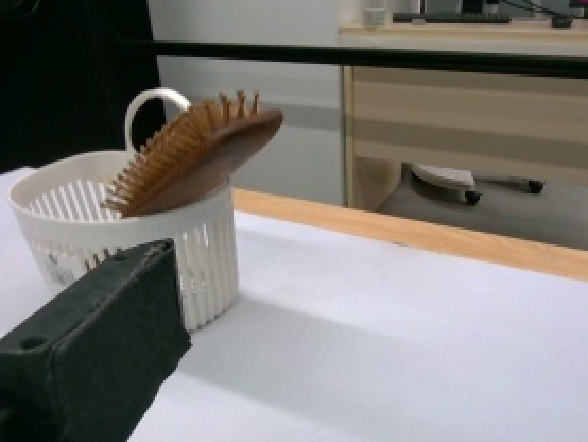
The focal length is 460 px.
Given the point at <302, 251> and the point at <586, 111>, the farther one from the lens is the point at <586, 111>.
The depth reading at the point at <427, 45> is 1258 mm.
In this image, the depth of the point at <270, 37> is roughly 1523 mm.
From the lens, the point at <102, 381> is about 72 mm away.
